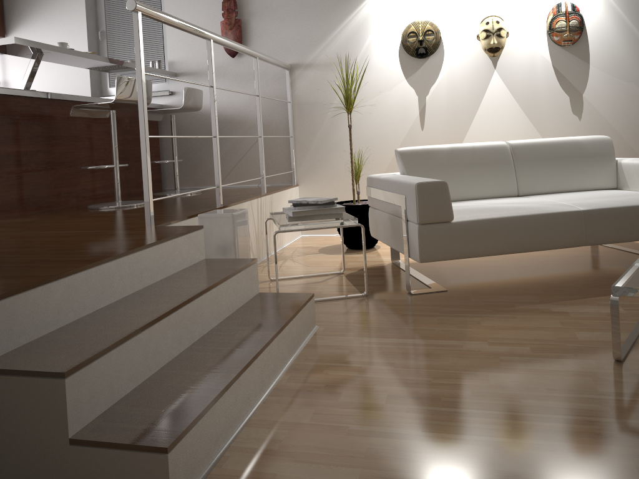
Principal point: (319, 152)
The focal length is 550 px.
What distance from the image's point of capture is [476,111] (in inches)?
171

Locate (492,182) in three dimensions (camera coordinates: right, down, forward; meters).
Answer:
(1.05, 0.19, 3.33)

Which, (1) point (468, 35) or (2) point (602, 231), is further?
(1) point (468, 35)

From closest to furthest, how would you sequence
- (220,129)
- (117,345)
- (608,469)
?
1. (608,469)
2. (117,345)
3. (220,129)

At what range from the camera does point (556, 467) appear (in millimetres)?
1273

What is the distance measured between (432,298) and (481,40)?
2.36 meters

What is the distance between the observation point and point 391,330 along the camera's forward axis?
225 centimetres

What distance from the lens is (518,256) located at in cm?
347

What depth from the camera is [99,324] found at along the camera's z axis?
159cm

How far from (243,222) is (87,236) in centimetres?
74

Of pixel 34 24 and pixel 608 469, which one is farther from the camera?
pixel 34 24

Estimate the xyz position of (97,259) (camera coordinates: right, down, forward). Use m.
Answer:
(-0.72, 0.35, 1.78)

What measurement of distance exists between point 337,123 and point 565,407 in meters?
3.29

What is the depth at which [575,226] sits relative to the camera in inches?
108

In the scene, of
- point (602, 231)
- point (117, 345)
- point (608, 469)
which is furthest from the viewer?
point (602, 231)

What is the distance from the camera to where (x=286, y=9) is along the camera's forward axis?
4.73 metres

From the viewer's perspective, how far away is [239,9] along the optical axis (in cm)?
484

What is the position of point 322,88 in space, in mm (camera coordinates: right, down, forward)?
(24, -541, 4672)

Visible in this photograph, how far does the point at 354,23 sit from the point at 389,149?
43.2 inches

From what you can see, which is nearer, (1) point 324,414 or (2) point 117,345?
(2) point 117,345

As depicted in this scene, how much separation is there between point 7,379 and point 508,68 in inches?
154

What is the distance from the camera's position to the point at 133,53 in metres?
5.28

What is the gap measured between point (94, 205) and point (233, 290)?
6.20 ft
